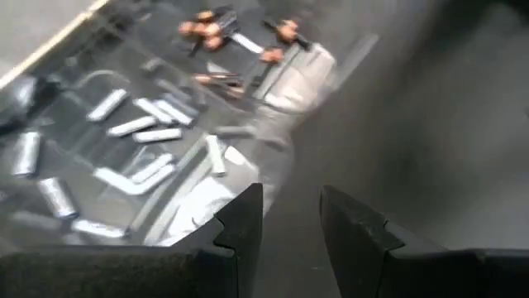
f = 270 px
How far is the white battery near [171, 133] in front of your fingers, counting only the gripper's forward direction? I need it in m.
Approximately 0.180 m
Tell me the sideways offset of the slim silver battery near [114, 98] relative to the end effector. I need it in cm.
17.5 cm to the left
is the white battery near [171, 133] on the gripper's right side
No
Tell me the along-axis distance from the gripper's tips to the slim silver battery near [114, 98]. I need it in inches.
Approximately 7.5 in
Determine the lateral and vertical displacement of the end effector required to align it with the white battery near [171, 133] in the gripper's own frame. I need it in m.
0.113 m to the left / 0.024 m down
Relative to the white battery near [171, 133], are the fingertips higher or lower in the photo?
Lower
